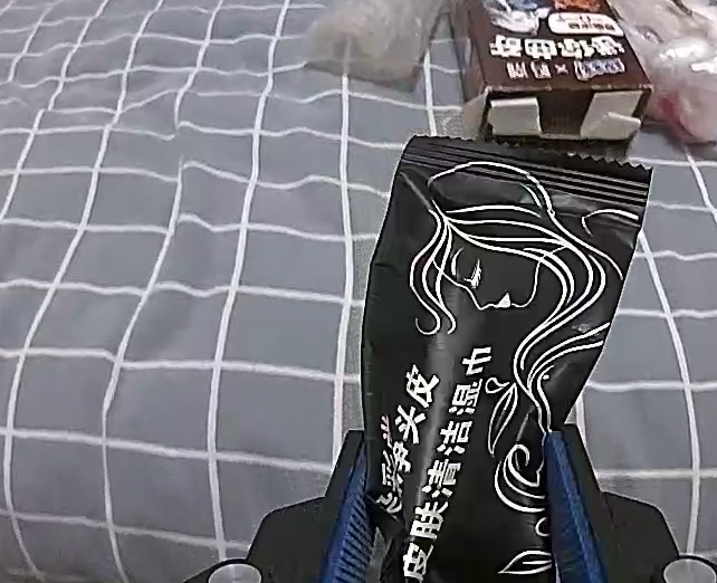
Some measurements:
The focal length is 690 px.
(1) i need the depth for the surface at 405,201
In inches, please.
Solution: about 6.0 in
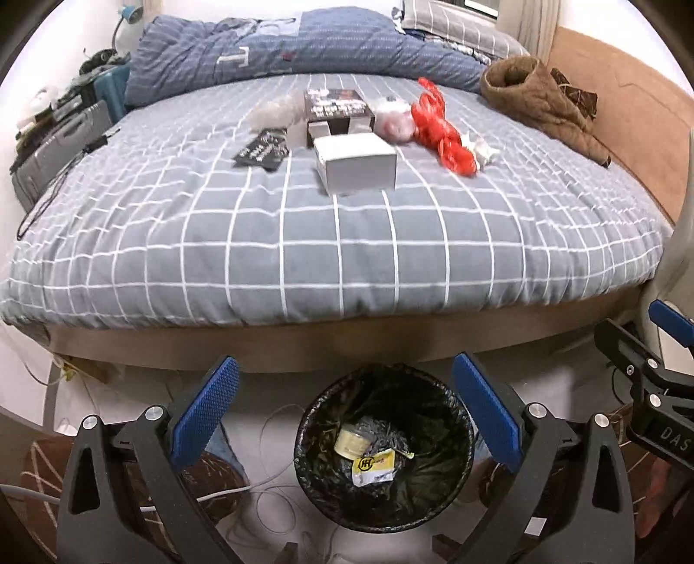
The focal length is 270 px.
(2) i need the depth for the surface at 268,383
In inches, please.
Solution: about 25.3 in
